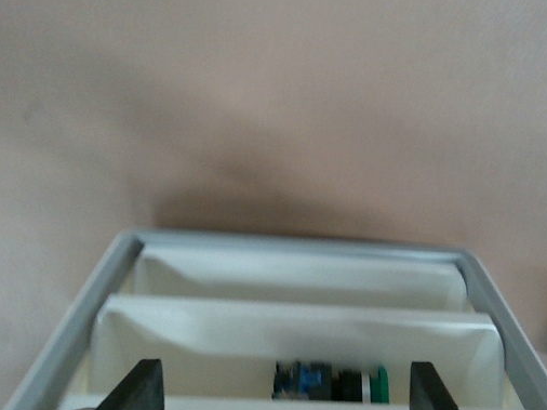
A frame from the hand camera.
How far is it, along the gripper's heading, from the fingertips to the stepped white trays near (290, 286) (inches)? Round it.
7
